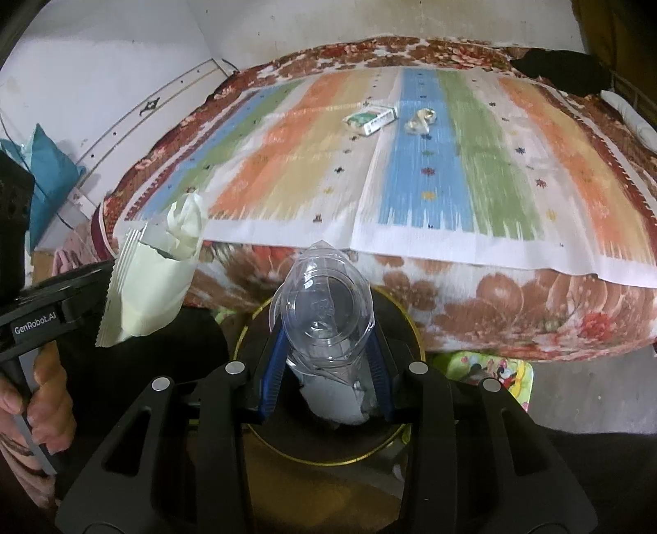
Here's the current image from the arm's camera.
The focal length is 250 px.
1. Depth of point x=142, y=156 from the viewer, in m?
Its depth is about 0.815 meters.
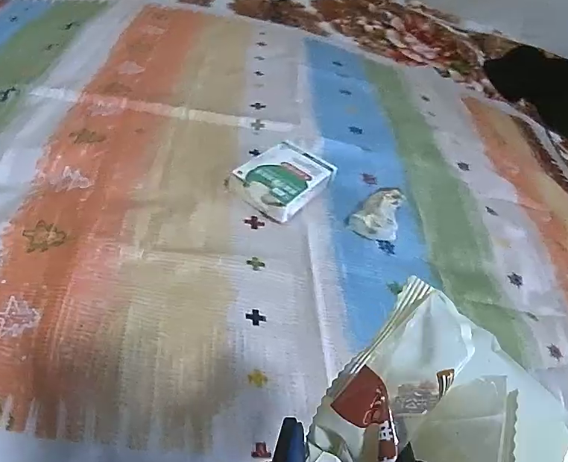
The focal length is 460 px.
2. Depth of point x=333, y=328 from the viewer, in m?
Its depth is about 0.376 meters.
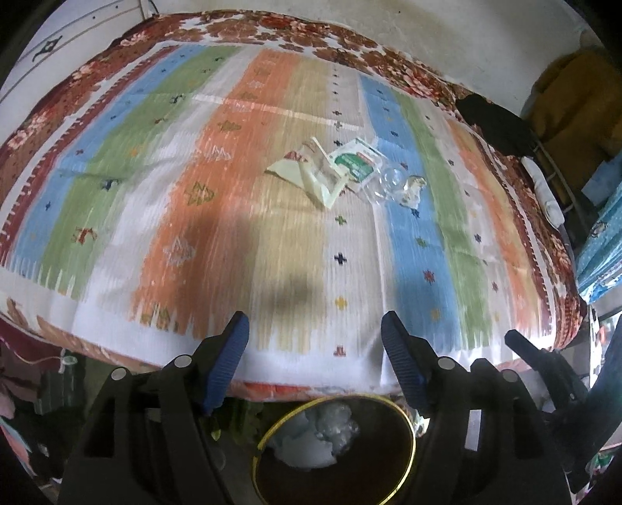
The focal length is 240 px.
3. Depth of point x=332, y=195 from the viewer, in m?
Its depth is about 0.306 meters.
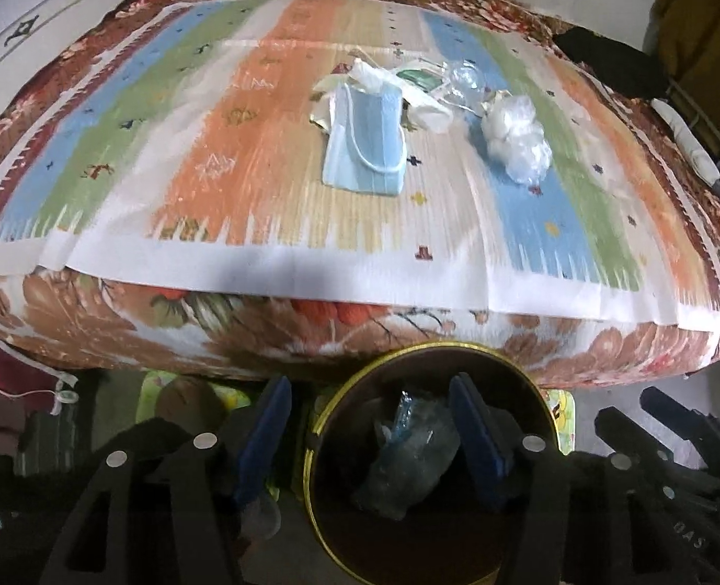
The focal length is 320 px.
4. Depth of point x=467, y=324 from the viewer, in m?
Its depth is about 0.257 meters.
